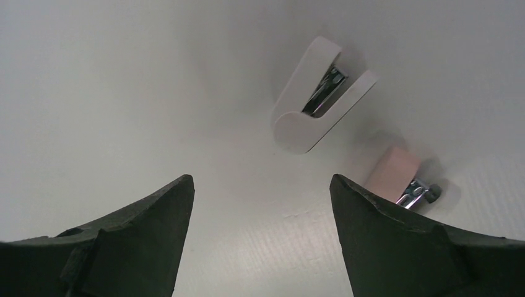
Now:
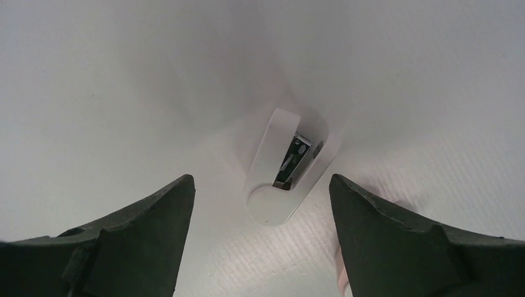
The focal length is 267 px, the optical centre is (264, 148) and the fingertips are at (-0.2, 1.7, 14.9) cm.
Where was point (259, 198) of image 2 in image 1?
[286, 123]
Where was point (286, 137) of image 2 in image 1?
[323, 64]
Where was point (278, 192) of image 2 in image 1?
[306, 119]
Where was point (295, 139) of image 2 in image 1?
[332, 68]
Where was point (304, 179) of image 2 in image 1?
[334, 107]
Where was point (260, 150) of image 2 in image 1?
[294, 77]
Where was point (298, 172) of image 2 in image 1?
[329, 101]
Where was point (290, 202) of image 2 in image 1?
[317, 129]
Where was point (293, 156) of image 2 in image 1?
[327, 85]
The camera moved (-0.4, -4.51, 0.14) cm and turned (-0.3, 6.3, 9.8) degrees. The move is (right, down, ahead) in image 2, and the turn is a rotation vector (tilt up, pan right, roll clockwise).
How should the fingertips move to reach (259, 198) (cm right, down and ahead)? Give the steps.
Same point in image 1: (286, 123)
Lens distortion: small
With the camera's turn undone = (286, 123) rotated by (0.3, -6.3, -9.8) degrees = (252, 121)
Parallax in y = 121 - 198 = -77 px
Pixels from centre = 121 - 148 = -27 px
Depth = (focal length * move down - pixels from centre * move ahead) / parallax = (267 * (-4.51) - (-27) * 0.14) / (-77) = (-1204.17 - (-3.78)) / (-77) = -1200.39 / (-77) = 15.6 cm
Right of the camera = (x - centre x) * depth / focal length = (259 - 264) * 15.6 / 267 = -0.3 cm
Down from the camera = (y - centre y) * depth / focal length = (198 - 148) * 15.6 / 267 = 2.9 cm
Offset = (right, down, depth) - fingertips = (-0.3, 2.9, 15.6) - (-0.2, 1.7, 14.9) = (-0.1, 1.2, 0.7) cm
Would the fingertips close on that exact spot? maybe
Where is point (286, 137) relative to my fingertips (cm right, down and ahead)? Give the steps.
Same point in image 1: (323, 64)
Lens distortion: small
With the camera's turn undone = (323, 64) rotated by (0.3, -6.3, -9.8) degrees = (278, 58)
Parallax in y = 58 - 137 = -79 px
Pixels from centre = 58 - 148 = -90 px
Depth = (focal length * move down - pixels from centre * move ahead) / parallax = (267 * (-4.51) - (-90) * 0.14) / (-79) = (-1204.17 - (-12.6)) / (-79) = -1191.57 / (-79) = 15.1 cm
Right of the camera = (x - centre x) * depth / focal length = (286 - 264) * 15.1 / 267 = 1.2 cm
Down from the camera = (y - centre y) * depth / focal length = (137 - 148) * 15.1 / 267 = -0.6 cm
Offset = (right, down, depth) - fingertips = (1.2, -0.6, 15.1) - (-0.2, 1.7, 14.9) = (1.4, -2.3, 0.2) cm
Would the fingertips close on that exact spot? no
